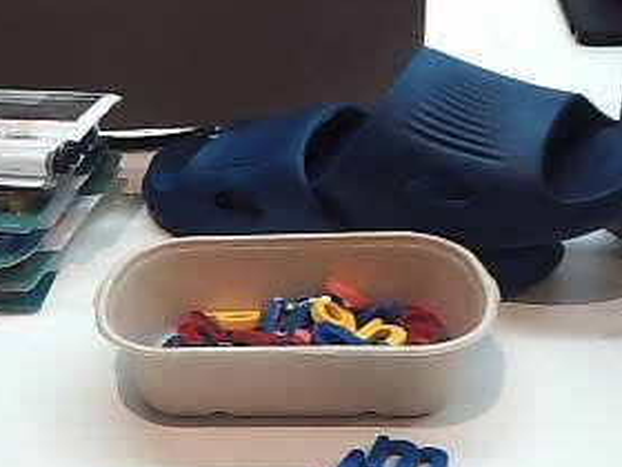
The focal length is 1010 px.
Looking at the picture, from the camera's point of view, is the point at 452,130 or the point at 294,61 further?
the point at 294,61

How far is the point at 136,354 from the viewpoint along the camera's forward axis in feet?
1.47

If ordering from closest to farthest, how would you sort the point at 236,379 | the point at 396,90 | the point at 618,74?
the point at 236,379, the point at 396,90, the point at 618,74

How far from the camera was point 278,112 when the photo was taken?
76.3cm

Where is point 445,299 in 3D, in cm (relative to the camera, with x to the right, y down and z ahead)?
(6.8, 3.4, 52.5)

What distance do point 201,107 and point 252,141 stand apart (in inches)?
5.29

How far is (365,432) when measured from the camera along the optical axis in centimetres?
46.9

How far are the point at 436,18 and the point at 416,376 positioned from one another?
68.5 centimetres

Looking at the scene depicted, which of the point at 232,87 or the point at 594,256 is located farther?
the point at 232,87

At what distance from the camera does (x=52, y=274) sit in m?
0.61

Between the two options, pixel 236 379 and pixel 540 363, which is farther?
pixel 540 363

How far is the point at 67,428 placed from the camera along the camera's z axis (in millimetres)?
475

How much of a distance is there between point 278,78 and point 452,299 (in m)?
0.29

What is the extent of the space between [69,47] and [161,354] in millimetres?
359

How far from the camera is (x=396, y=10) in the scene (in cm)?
72.9

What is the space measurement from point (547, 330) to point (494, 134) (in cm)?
10.7

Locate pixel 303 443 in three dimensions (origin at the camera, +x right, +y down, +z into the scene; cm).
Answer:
(-0.4, 9.6, 46.3)

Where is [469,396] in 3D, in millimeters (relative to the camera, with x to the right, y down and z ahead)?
(76, 78, 494)

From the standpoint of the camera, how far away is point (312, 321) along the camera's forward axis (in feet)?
1.70

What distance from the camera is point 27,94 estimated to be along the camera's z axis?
2.177 ft

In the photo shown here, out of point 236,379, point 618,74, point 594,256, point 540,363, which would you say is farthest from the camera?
point 618,74

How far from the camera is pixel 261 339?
0.51m
